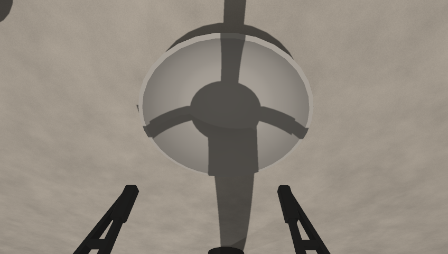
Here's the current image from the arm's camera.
Is the bowl at (225, 105) within 0.03 m of the gripper's line of approach? (Y/N) Y
How close are the fingertips to pixel (304, 43), distance-wise? 0.130 m
Determine if the end effector, advanced 0.04 m along its pointing direction, would still be short of the bowl at (225, 105). (Y/N) Y
Which direction, left or right, aligns the end effector with pixel (71, 32)? left
Determine if the end effector, advanced 0.04 m along its pointing direction, would still be short of pixel (384, 137). (Y/N) Y
What is the projected distance from the fingertips to pixel (71, 32) along the approach direction? 0.093 m
